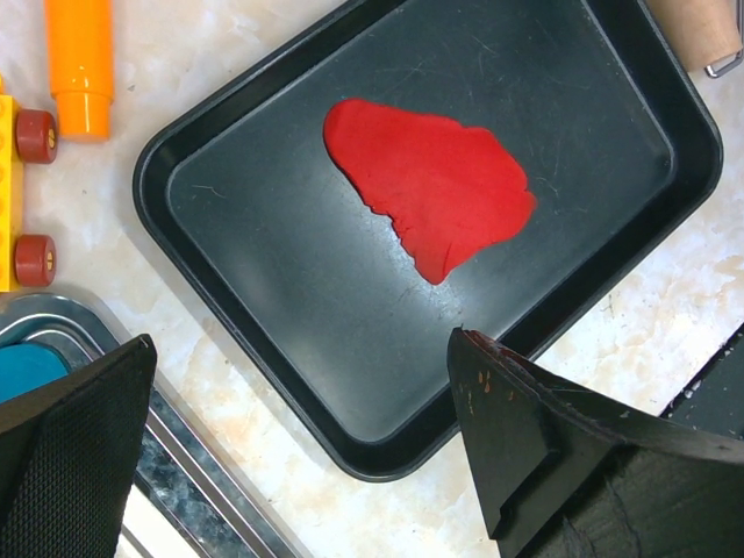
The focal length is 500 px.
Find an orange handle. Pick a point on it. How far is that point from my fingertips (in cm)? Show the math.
Where the fingertips would meet: pixel (309, 344), depth ≈ 14.9 cm
Orange handle: pixel (90, 99), depth ≈ 25.2 cm
Ahead = object depth - fingertip depth = 25.2 - 14.9 = 10.3 cm
Right of the fingertips ≈ -11.1 cm
Down from the fingertips ≈ -11.0 cm
Distance = √(ahead² + right² + down²) = √(10.3² + (-11.1)² + (-11.0)²) = 18.7 cm
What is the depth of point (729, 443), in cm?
6.8
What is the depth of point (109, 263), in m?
0.280
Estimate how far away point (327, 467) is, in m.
0.311
